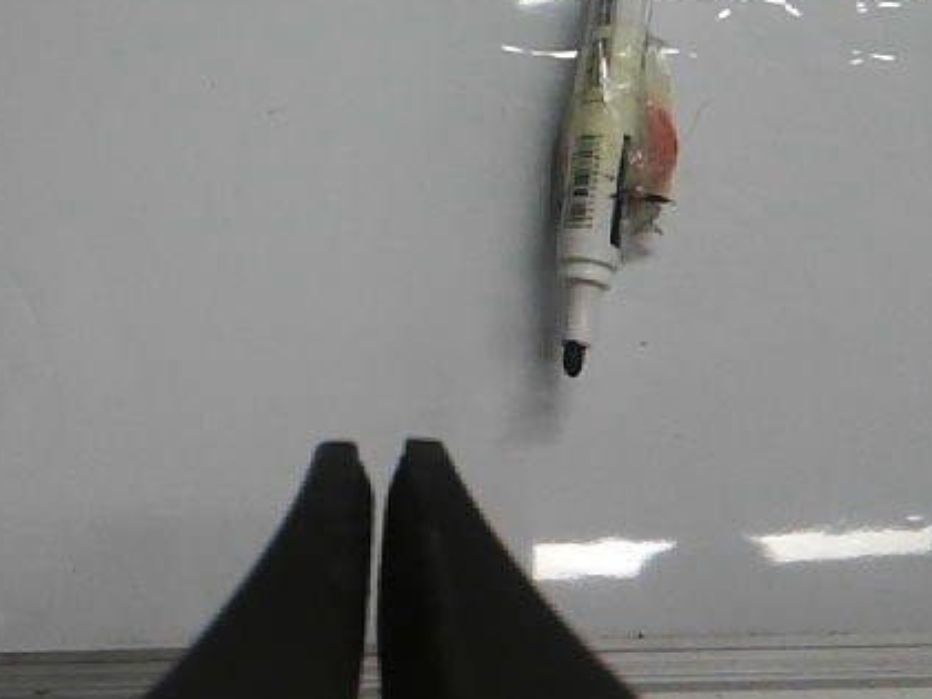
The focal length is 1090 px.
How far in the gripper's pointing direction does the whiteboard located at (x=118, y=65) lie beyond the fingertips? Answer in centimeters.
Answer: About 19.7 centimeters
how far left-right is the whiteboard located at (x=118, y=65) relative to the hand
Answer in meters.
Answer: Left by 0.068 meters
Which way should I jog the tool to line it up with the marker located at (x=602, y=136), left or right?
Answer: Right
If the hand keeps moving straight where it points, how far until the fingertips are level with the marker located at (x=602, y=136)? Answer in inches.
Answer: About 5.9 inches
